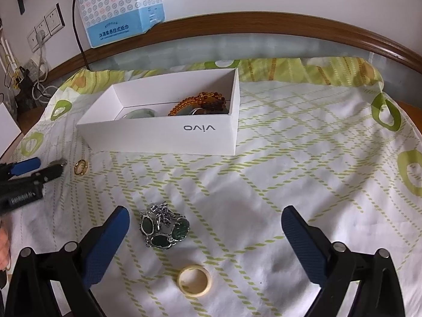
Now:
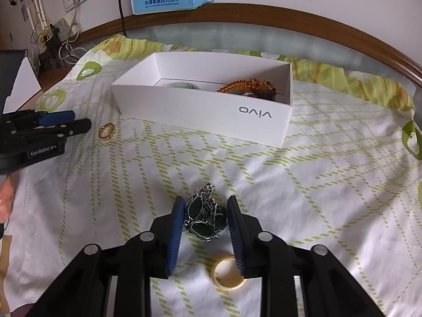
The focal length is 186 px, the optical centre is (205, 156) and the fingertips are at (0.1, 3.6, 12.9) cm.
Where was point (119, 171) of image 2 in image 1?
[93, 203]
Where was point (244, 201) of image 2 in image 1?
[201, 212]
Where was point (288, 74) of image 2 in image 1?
[233, 81]
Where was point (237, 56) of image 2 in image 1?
[188, 73]
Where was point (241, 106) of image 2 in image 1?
[185, 125]
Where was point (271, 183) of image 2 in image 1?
[227, 191]
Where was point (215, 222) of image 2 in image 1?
[173, 233]
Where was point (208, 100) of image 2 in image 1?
[158, 125]
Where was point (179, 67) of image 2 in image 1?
[138, 94]
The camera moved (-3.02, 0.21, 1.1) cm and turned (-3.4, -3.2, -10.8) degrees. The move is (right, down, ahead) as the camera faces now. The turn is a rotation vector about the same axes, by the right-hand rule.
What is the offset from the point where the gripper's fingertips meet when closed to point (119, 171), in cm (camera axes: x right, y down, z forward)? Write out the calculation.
Match in image 1: (93, 203)
Lens distortion: too large to triangulate
Estimated depth: about 15.4 cm
Right of the camera: about -7.8 cm
Down from the camera: about 1.3 cm
From the fingertips = (right, down, depth) - fingertips = (-7.8, 1.3, 15.4) - (0.1, 3.6, 12.9) = (-7.9, -2.3, 2.5) cm
Would the fingertips close on that exact spot? no
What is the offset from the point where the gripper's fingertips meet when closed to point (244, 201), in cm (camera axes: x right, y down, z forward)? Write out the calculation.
Match in image 1: (201, 212)
Lens distortion: small
With the camera's turn undone = (201, 212) rotated by (3.4, 3.2, 10.8) degrees = (202, 199)
Parallax in x = 202 - 244 = -42 px
Pixels from centre = 202 - 205 = -3 px
Depth = (focal length * move right - pixels from centre * move ahead) / parallax = (186 * (-3.02) - (-3) * 1.1) / (-42) = (-561.72 - (-3.3)) / (-42) = -558.42 / (-42) = 13.3 cm
Right of the camera = (x - centre x) * depth / focal length = (244 - 205) * 13.3 / 186 = 2.8 cm
Down from the camera = (y - centre y) * depth / focal length = (201 - 156) * 13.3 / 186 = 3.2 cm
From the fingertips = (right, down, depth) - fingertips = (2.8, 3.2, 13.3) - (0.1, 3.6, 12.9) = (2.7, -0.4, 0.4) cm
Would the fingertips close on that exact spot? maybe
